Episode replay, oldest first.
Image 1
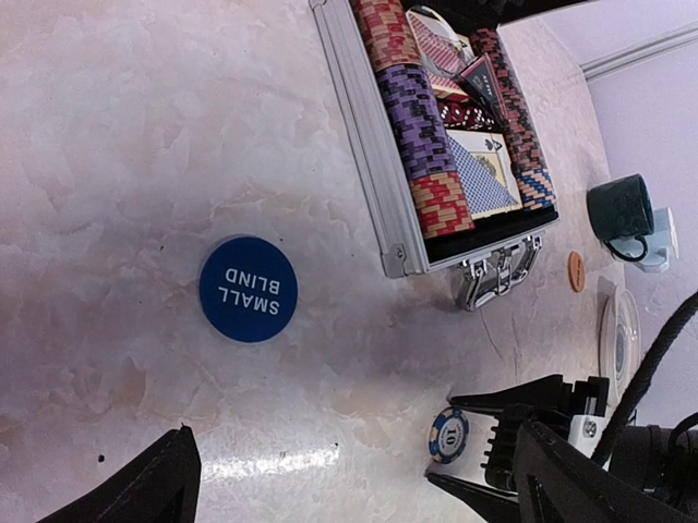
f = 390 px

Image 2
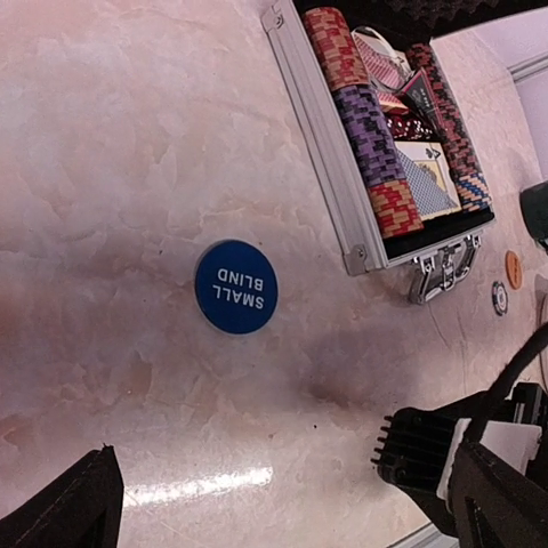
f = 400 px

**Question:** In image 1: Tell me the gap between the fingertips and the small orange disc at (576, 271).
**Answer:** 16.2 inches.

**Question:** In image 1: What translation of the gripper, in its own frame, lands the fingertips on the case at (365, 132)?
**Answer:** 0.3 inches right; 2.4 inches up; 6.4 inches forward.

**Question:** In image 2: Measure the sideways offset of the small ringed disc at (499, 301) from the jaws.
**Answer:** 9.7 inches right.

